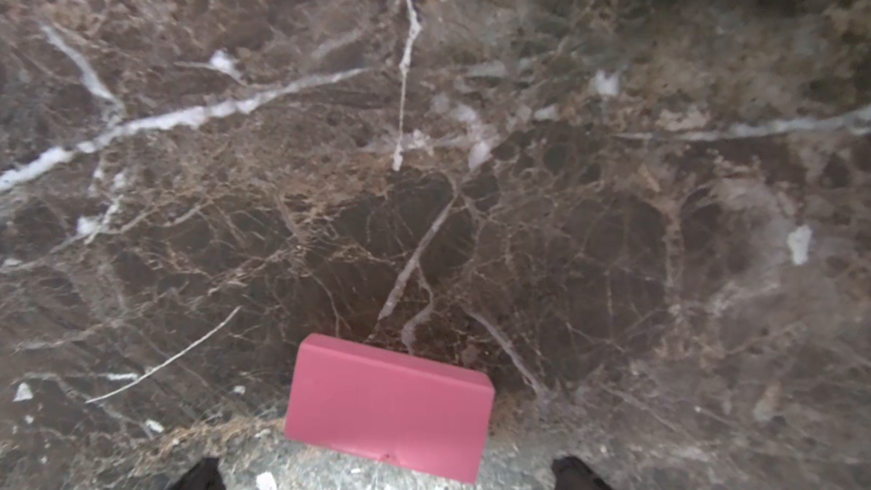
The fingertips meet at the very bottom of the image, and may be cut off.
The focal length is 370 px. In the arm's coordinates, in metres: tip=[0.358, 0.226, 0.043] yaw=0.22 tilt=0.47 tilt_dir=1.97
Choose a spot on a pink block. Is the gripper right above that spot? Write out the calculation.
Pink block: pixel (377, 404)
Going straight down, the gripper lands at: (393, 449)
Offset right in the picture ≈ -0.004 m
Offset up in the picture ≈ 0.013 m
Picture right, in the arm's axes = (cos(yaw), sin(yaw)) = (cos(0.22), sin(0.22)) = (0.976, 0.218)
Picture up, in the arm's axes = (-sin(yaw), cos(yaw)) = (-0.218, 0.976)
Move = offset right × picture right + offset up × picture up = -0.004 × (0.976, 0.218) + 0.013 × (-0.218, 0.976) = (-0.007, 0.012) m
Target = tip + move = (0.358, 0.226) + (-0.007, 0.012) = (0.351, 0.238) m
Length of the move = √((-0.007)² + 0.012²) = 0.014 m
Lined up (within 0.02 m)? 0.014 < 0.02, so yes
